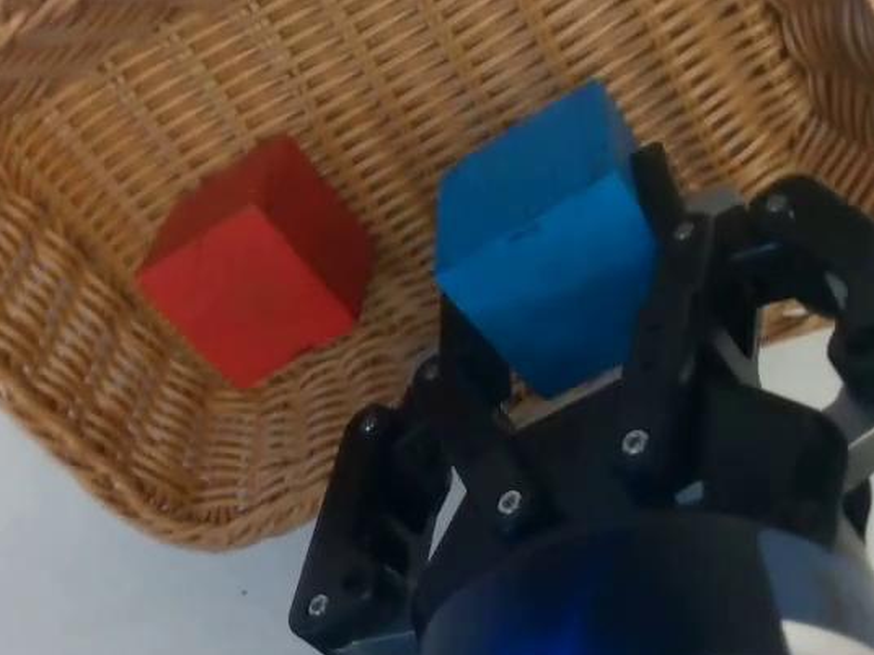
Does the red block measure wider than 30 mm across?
Yes

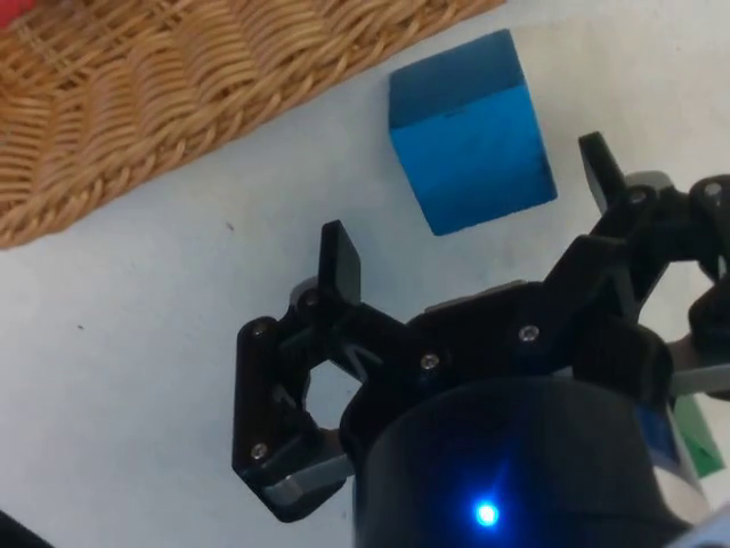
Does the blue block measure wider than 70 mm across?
No

